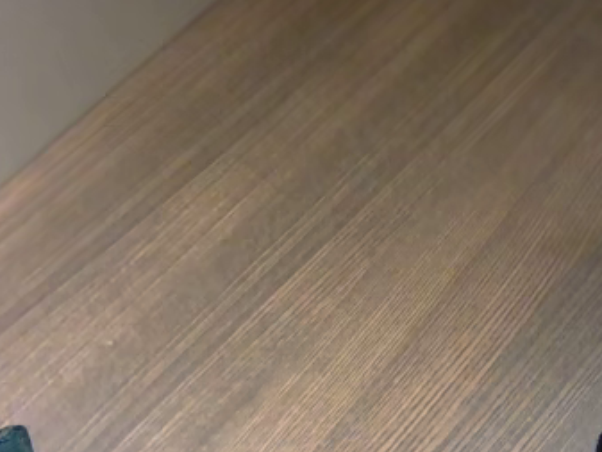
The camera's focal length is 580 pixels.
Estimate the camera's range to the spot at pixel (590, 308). 13.6 inches
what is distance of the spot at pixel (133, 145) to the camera 19.1 inches
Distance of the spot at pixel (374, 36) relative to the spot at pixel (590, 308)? 11.2 inches
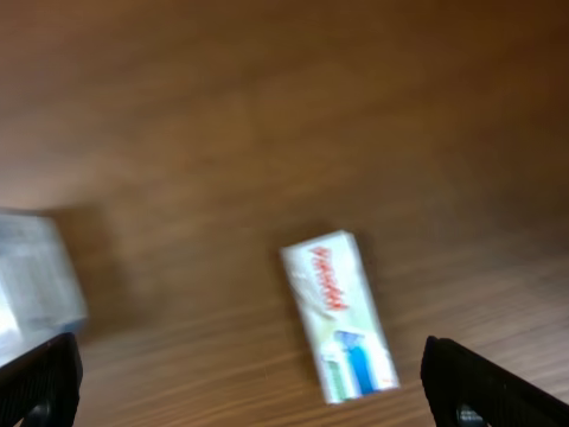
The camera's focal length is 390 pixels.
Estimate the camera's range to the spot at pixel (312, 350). 12.4 inches
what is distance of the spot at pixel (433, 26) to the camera 12.7 inches
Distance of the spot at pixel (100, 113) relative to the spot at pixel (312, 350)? 10.7 inches
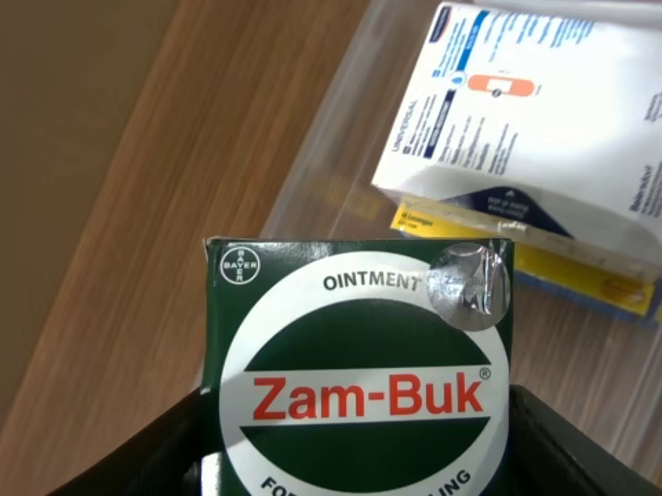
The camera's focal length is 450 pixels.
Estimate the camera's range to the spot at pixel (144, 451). 2.6 inches
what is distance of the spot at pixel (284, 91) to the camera 12.5 inches
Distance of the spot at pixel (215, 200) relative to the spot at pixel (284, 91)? 3.6 inches
